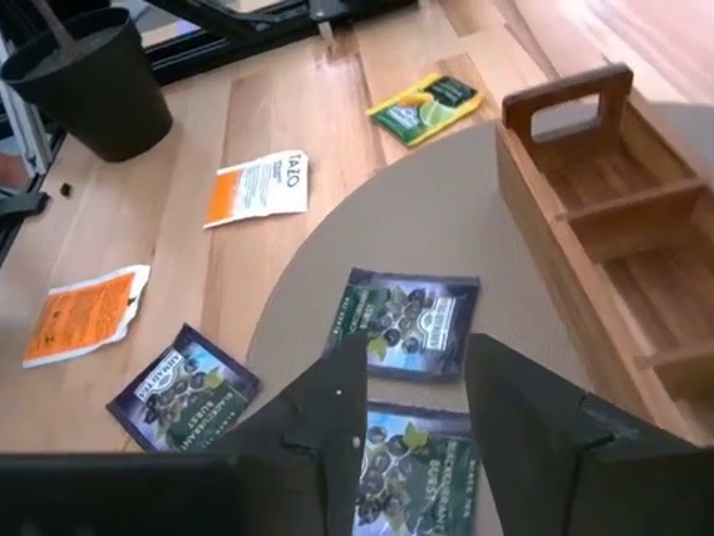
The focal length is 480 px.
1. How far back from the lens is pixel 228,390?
10.5 in
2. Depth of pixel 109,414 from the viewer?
11.1 in
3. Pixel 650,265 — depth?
9.3 in
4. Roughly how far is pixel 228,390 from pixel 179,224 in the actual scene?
6.5 in
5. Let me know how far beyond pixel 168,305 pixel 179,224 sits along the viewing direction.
2.1 in
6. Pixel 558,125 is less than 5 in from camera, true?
No
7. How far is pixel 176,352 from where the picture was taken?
11.4 in
